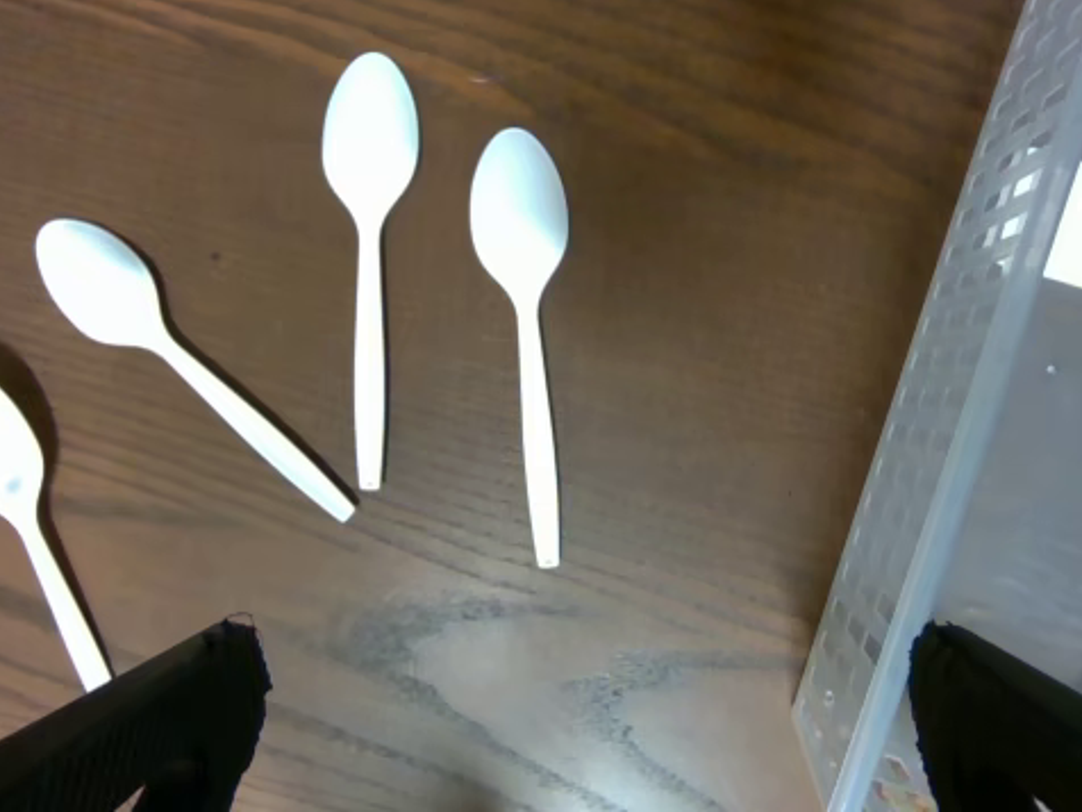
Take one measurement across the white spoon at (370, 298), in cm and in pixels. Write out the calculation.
True span ≈ 16.9 cm
Edges: (370, 53), (370, 490)
Span in pixels = 490 - 53 = 437 px
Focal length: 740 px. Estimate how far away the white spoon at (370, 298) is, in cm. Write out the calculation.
Distance from the camera = focal length × true span / span in pixels = 740 × 16.9 / 437 = 28.6 cm
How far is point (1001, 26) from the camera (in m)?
0.28
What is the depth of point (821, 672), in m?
0.27
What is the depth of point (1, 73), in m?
0.29
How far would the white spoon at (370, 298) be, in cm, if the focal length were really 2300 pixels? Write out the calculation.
Distance from the camera = focal length × true span / span in pixels = 2300 × 16.9 / 437 = 88.9 cm
